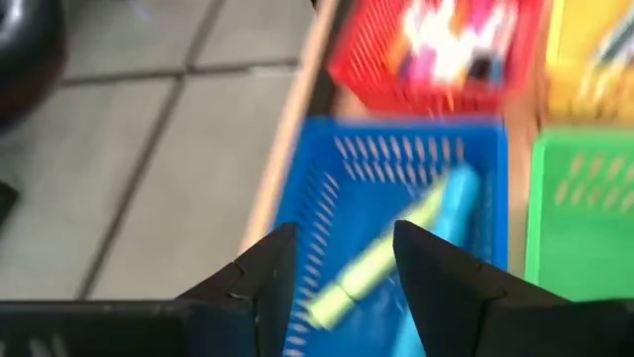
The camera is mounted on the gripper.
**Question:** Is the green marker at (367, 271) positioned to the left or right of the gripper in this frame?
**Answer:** right

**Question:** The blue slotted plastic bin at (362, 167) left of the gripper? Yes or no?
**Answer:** no

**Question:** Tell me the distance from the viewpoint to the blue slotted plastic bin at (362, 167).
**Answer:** 21.8 cm

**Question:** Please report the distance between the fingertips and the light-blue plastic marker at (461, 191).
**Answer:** 9.6 cm

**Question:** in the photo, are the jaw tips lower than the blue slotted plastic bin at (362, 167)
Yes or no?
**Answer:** yes

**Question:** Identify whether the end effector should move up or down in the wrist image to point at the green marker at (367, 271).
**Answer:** down

